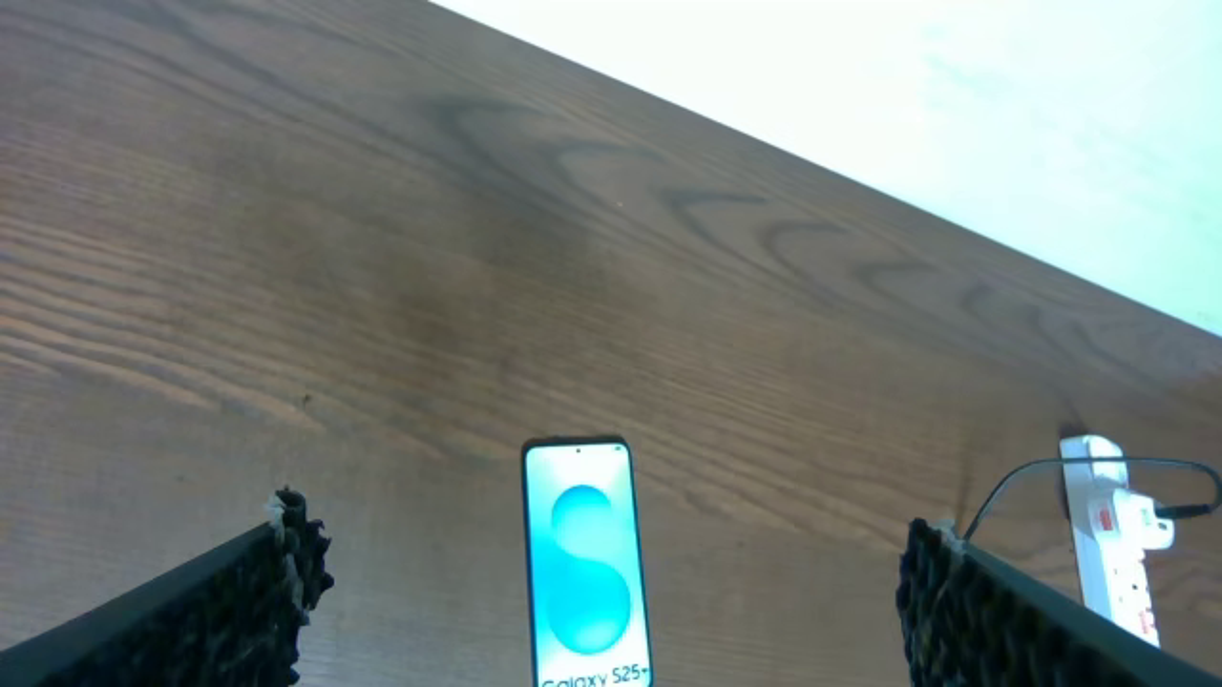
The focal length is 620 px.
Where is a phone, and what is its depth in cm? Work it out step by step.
Pixel: (592, 651)
Edges: (527, 565), (639, 559)
Apparent span = √((639 − 527)² + (565 − 559)²) = 112 px
Actual span ≈ 7.4 cm
Depth = focal length × actual span / apparent span = 620 × 7.4 / 112 = 41.0 cm
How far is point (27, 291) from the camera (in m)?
0.337
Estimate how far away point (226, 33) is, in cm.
42.4
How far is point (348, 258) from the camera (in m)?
0.407
